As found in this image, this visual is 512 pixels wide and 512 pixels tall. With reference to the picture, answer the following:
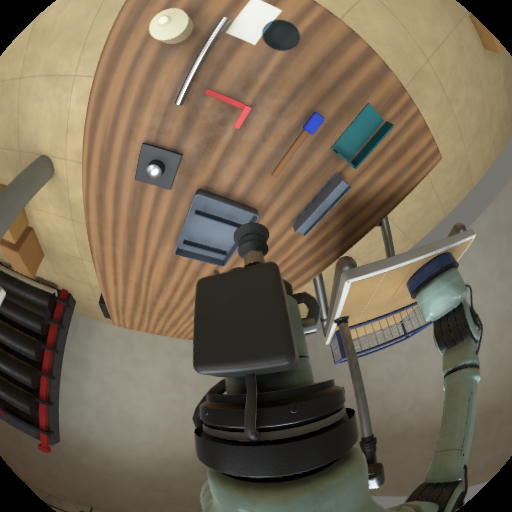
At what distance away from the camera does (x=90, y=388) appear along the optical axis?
2.045 m

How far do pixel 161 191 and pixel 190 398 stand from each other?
408.7cm

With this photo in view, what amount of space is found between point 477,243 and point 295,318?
12.542 feet

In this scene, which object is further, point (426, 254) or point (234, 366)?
point (426, 254)

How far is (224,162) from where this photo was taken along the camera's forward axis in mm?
369

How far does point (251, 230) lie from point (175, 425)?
4261 millimetres

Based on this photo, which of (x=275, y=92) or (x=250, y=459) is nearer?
(x=250, y=459)

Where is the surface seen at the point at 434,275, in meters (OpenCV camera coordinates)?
(0.426, 0.047, 0.328)

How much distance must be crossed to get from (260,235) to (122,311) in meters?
1.102

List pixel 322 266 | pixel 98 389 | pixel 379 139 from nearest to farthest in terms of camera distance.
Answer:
pixel 379 139, pixel 322 266, pixel 98 389

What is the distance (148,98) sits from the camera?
234mm

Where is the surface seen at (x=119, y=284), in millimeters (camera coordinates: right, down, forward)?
(-568, 119, 671)

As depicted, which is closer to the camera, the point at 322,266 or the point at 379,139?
the point at 379,139

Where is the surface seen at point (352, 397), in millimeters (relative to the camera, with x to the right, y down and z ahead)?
(1971, 2890, 2921)

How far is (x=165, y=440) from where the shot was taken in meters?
2.174

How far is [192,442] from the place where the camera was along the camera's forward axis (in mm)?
2381

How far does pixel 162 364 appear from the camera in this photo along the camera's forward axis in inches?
124.66

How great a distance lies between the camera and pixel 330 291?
103.09 inches

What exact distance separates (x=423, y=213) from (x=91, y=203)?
256.3cm

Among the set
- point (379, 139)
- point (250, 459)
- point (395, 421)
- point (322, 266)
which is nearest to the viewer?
point (250, 459)

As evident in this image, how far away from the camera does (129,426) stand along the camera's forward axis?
6.615ft

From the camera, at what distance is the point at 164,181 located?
36.8cm

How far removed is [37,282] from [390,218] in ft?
15.389
